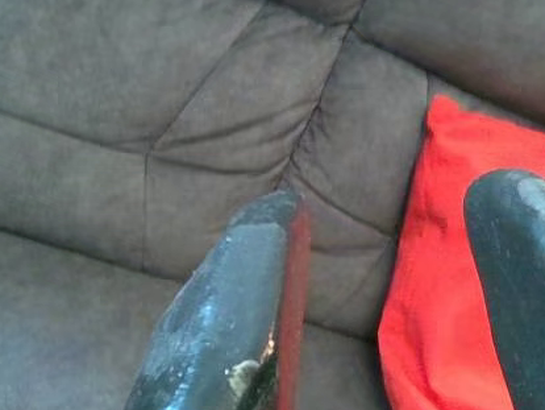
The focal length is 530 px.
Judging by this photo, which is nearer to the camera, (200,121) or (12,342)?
(12,342)

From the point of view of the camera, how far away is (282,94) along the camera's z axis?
1.845 ft

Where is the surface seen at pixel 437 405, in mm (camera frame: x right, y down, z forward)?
(153, 184, 478)

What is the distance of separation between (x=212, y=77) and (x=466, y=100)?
277mm

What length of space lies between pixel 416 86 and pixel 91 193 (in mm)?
358

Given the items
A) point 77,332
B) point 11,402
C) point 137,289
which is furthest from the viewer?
point 137,289

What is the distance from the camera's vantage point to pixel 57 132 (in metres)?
0.527

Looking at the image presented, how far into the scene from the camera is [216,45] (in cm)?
53.8

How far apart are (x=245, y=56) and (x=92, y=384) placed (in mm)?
338

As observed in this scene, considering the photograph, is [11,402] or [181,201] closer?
[11,402]

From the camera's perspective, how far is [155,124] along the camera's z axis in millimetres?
544

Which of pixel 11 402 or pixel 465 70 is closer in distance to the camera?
pixel 11 402

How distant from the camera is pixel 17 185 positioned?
53.3 cm

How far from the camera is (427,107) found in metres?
0.567

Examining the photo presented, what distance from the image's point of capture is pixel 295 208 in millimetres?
82

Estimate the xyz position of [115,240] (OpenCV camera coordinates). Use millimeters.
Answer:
(-163, 36, 568)

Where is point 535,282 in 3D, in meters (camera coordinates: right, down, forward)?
(0.034, 0.010, 0.066)

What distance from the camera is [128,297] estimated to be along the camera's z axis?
55.0 cm

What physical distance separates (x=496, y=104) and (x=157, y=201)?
0.388 metres

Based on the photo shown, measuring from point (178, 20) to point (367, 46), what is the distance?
0.199 m

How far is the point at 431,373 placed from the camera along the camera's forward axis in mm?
492

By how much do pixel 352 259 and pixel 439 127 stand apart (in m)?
0.176

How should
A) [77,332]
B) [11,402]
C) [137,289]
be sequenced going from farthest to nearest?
[137,289] → [77,332] → [11,402]
